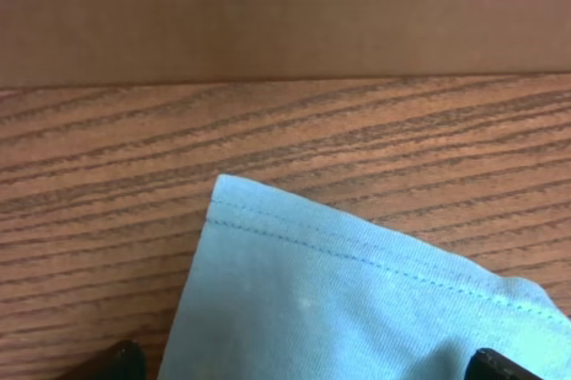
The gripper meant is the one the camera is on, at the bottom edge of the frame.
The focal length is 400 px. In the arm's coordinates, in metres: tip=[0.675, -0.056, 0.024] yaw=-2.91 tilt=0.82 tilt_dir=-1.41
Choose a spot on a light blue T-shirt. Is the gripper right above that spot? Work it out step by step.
Light blue T-shirt: pixel (336, 320)
Going straight down, the gripper lands at: (301, 365)
Error right in the picture ≈ 0.009 m
Error up in the picture ≈ 0.012 m
Picture right, in the arm's axes = (cos(yaw), sin(yaw)) = (cos(-2.91), sin(-2.91)) = (-0.973, -0.230)
Picture up, in the arm's axes = (-sin(yaw), cos(yaw)) = (0.230, -0.973)
Move = error right · picture right + error up · picture up = 0.009 · (-0.973, -0.230) + 0.012 · (0.230, -0.973) = (-0.006, -0.014) m
New position = tip + move = (0.675, -0.056) + (-0.006, -0.014) = (0.669, -0.070) m
Distance to move = √((-0.006)² + (-0.014)²) = 0.015 m
Lined up (within 0.02 m)? 0.015 < 0.02, so yes
